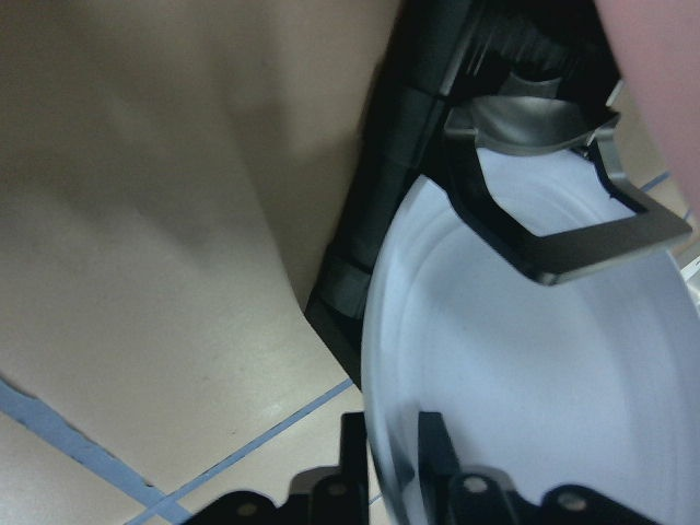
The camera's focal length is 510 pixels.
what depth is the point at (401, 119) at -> 158 millimetres
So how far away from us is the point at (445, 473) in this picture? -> 122 millimetres
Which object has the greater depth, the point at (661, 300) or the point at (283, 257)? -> the point at (661, 300)
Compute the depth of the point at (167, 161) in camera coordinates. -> 136 millimetres
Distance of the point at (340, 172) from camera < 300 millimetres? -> yes
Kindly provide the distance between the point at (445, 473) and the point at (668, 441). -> 156 millimetres
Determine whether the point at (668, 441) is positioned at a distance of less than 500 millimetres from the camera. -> yes
